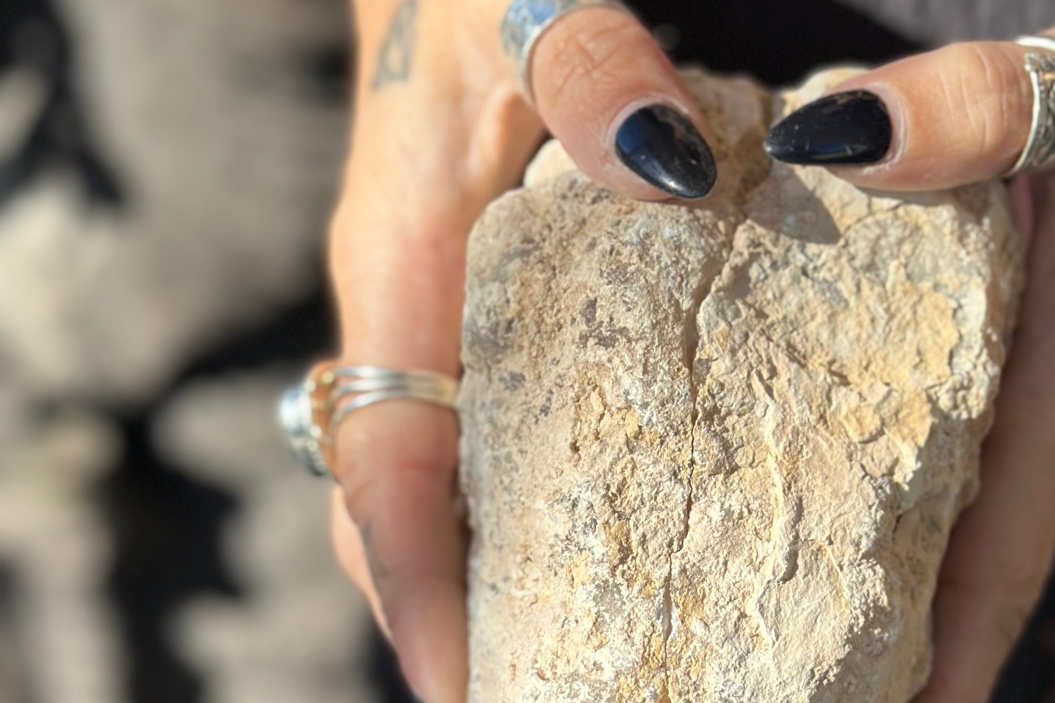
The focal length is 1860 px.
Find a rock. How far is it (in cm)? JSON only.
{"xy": [714, 495], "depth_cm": 29.6}
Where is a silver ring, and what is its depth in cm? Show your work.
Pixel: (345, 400)
Edge pixels: (282, 429), (443, 373)
Size in pixels = √((443 − 282)² + (429 − 373)²) = 170 px
Physical size ≈ 3.0 cm
Depth = focal length × physical size ÷ size in pixels = 1860 × 3.0 ÷ 170 = 32.8 cm
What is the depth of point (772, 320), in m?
0.305
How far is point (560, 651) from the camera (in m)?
0.293
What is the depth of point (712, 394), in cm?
29.8
